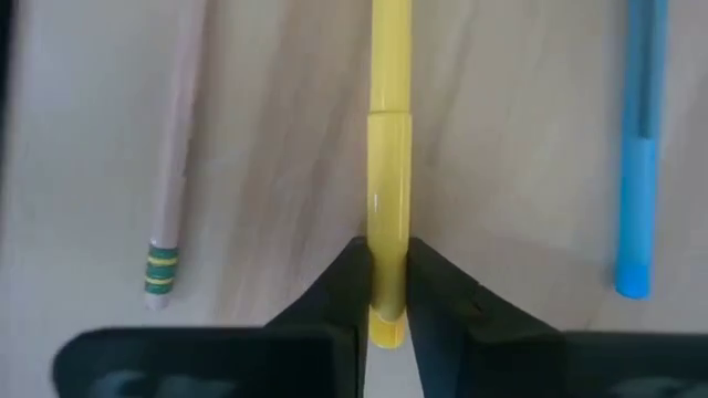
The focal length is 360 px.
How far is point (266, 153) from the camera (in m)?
0.094
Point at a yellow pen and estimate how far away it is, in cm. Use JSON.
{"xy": [386, 132], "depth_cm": 8.7}
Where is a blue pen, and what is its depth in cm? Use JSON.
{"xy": [641, 144], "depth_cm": 8.8}
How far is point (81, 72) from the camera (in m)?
0.091
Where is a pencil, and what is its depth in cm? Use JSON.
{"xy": [177, 144], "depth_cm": 9.6}
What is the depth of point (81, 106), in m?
0.093
